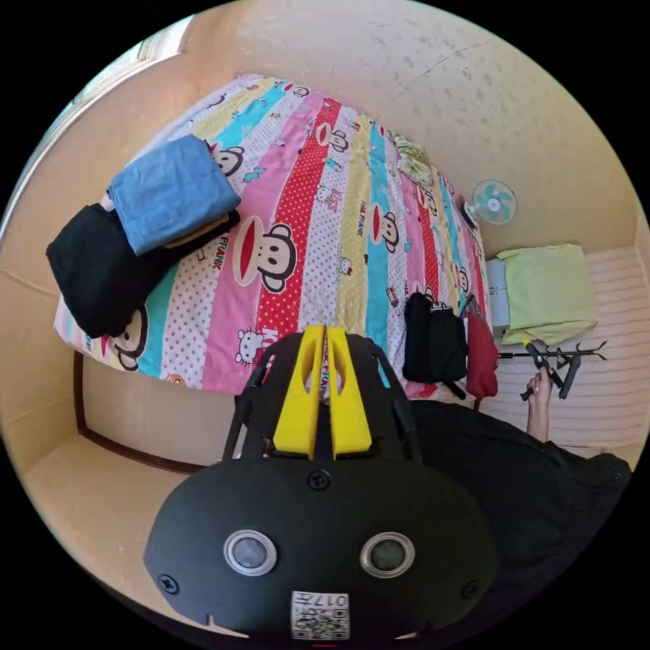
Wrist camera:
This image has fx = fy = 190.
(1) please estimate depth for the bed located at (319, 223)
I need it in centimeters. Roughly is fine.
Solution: 56
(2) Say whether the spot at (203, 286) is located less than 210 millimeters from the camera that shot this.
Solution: No.
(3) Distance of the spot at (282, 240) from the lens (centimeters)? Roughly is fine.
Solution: 50
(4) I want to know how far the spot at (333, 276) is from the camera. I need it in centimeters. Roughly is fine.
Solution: 56
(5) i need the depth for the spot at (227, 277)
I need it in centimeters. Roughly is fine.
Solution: 44
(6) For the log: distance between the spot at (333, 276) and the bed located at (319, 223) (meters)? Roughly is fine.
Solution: 0.18
